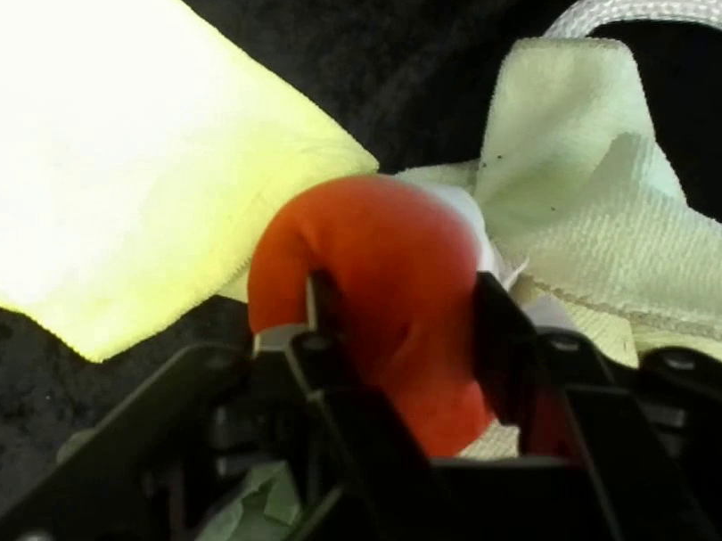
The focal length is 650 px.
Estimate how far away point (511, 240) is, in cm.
21.0
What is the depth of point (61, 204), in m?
0.238
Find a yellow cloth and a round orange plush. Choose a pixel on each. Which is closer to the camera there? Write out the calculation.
Yellow cloth: at (84, 147), depth: about 24.2 cm
Round orange plush: at (365, 230), depth: about 15.9 cm
Depths: 15.9 < 24.2
Closer to the camera: round orange plush
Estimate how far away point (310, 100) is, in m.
0.276
